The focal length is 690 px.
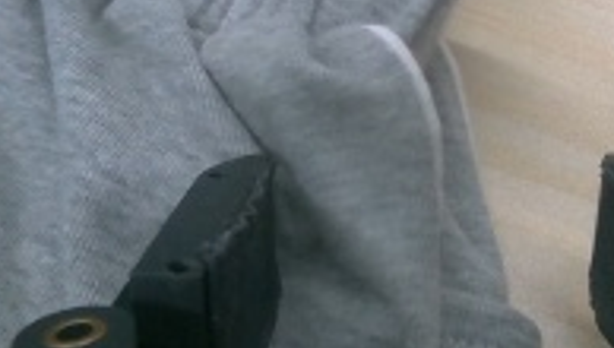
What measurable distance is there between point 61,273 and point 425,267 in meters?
0.049

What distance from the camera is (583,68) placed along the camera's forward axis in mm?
140

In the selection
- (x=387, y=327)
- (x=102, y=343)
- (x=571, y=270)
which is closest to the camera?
(x=102, y=343)

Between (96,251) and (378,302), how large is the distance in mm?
38

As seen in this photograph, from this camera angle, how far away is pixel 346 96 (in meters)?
0.095

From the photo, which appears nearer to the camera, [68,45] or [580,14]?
[68,45]

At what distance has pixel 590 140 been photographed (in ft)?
0.434

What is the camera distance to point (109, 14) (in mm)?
119

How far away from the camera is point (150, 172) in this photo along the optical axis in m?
0.099

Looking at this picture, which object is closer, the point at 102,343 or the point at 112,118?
the point at 102,343

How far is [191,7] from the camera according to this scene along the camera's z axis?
4.73 inches

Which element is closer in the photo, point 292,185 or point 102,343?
point 102,343

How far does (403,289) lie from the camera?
3.60 inches

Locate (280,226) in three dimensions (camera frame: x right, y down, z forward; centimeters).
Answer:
(-0.4, 0.8, 10.0)

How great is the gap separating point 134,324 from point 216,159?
35mm

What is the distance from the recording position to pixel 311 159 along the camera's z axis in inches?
3.82

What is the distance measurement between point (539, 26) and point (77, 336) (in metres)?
0.117

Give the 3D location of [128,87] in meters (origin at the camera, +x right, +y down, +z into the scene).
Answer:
(-0.027, -0.013, 0.106)

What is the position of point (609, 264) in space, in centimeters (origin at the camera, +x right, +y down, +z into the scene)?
(4.1, 1.2, 9.1)

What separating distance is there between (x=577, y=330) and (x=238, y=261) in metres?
0.069

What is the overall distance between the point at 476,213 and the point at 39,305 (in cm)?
7.1

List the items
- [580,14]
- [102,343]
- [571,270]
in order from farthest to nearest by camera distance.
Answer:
[580,14] > [571,270] > [102,343]

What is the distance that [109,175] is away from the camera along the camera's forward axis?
3.88 inches
